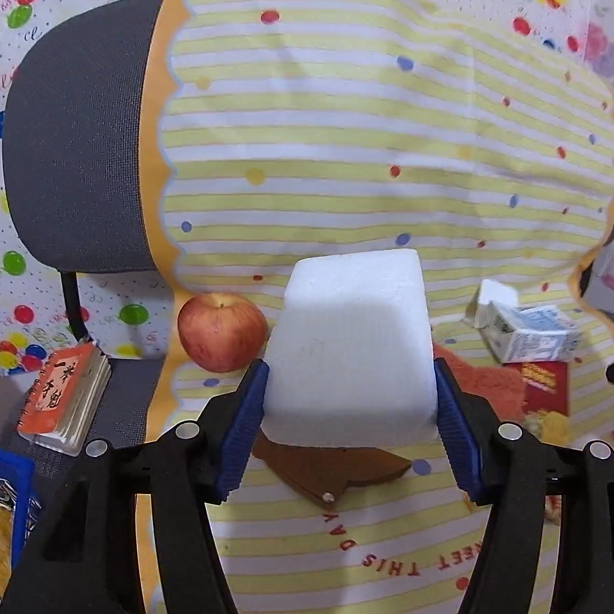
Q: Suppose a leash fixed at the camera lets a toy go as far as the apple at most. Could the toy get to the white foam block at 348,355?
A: yes
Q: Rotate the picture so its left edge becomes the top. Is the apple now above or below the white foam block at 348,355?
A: above
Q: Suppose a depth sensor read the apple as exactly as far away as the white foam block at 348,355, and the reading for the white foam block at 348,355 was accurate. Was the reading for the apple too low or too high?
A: too low
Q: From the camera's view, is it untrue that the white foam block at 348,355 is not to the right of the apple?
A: yes
